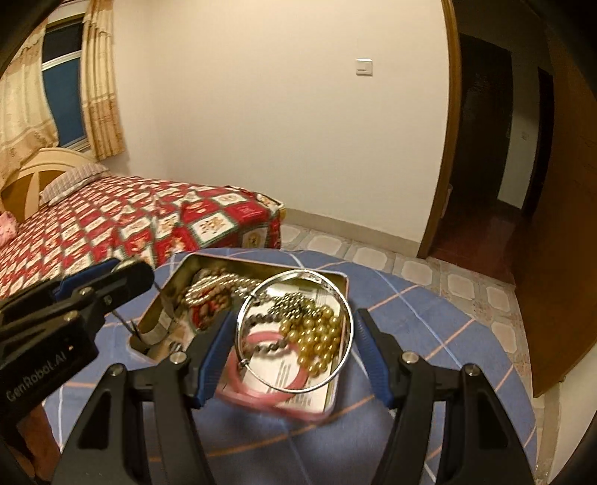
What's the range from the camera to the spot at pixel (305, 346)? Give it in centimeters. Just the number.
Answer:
20
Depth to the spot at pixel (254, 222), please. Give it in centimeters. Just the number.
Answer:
49
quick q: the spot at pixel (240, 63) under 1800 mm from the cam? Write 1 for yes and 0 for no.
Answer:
1
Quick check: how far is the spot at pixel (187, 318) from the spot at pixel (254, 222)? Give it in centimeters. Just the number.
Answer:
29
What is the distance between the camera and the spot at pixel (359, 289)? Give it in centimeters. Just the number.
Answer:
28
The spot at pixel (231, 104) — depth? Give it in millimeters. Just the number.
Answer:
1284
